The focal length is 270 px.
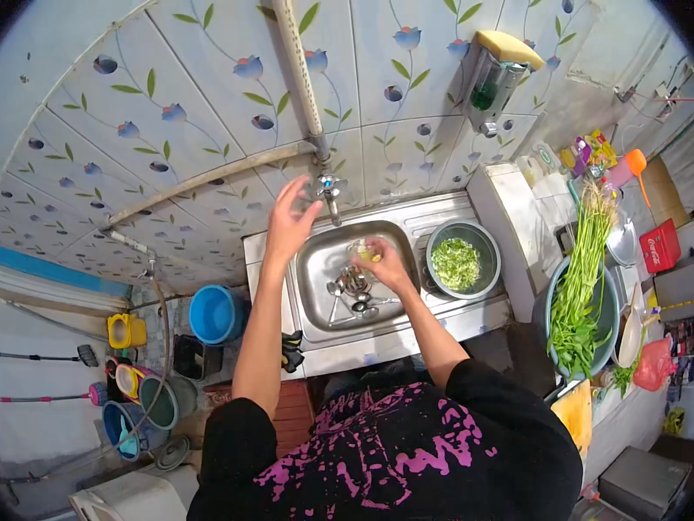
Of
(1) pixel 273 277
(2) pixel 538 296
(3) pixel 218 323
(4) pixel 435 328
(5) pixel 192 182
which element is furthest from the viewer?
(3) pixel 218 323

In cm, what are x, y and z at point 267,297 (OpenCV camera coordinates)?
(-12.7, 5.8, 40.7)

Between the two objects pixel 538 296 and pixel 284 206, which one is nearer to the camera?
pixel 284 206

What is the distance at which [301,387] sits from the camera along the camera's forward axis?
0.806m

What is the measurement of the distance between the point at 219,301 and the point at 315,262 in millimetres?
656

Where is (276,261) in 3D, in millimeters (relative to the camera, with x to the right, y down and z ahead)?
(-115, 1, 425)

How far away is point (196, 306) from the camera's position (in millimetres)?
1233

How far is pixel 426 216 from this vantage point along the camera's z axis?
0.880 meters

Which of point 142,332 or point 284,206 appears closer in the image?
point 284,206

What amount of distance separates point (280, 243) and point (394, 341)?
494 mm

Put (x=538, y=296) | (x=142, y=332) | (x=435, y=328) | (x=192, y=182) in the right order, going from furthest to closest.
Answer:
1. (x=142, y=332)
2. (x=538, y=296)
3. (x=192, y=182)
4. (x=435, y=328)

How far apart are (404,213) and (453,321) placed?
0.392 metres

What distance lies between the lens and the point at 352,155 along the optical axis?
59.1 centimetres

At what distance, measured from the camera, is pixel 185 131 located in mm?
380

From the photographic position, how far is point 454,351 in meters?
0.421

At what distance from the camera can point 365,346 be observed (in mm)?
759

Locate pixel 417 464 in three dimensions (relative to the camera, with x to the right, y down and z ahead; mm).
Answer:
(70, 198, 197)

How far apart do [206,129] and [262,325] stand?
0.361m

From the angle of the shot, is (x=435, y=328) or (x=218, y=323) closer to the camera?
(x=435, y=328)

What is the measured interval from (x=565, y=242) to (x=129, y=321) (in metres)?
2.519

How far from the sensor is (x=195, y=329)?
1.221m

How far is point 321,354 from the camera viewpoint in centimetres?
76.1

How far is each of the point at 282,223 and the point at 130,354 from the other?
2086 millimetres
